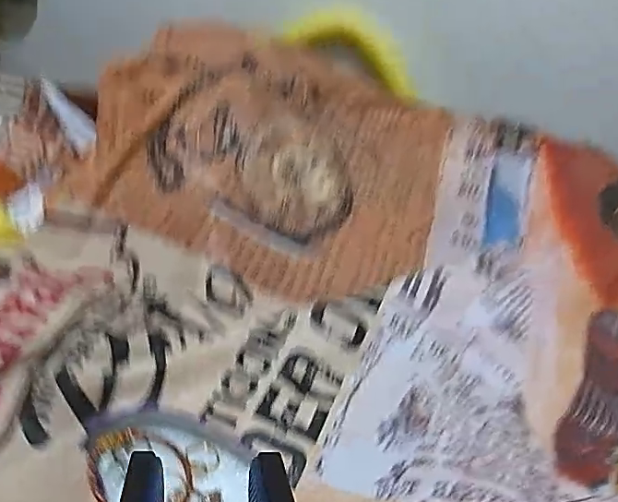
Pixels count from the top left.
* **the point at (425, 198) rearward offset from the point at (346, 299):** 0.241 m
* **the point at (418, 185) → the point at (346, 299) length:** 0.294 m
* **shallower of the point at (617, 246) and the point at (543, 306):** The point at (543, 306)
